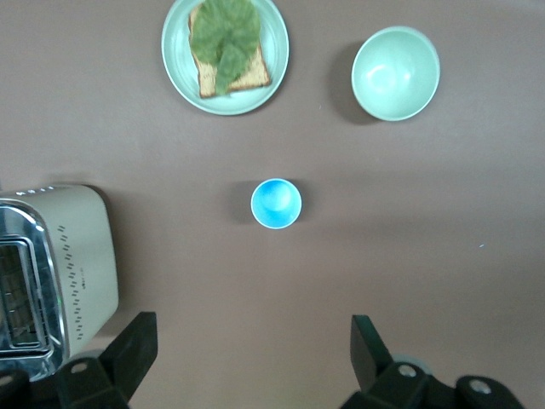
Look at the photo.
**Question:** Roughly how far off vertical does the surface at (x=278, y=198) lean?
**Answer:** around 85 degrees

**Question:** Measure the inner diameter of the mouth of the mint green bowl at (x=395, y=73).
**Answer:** around 5 inches

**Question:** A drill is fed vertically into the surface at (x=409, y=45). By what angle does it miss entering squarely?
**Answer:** around 48 degrees

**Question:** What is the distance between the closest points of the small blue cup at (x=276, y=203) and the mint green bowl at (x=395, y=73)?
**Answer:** around 7 inches

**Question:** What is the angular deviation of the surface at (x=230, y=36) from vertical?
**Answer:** around 82 degrees

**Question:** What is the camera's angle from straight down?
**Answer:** around 10 degrees

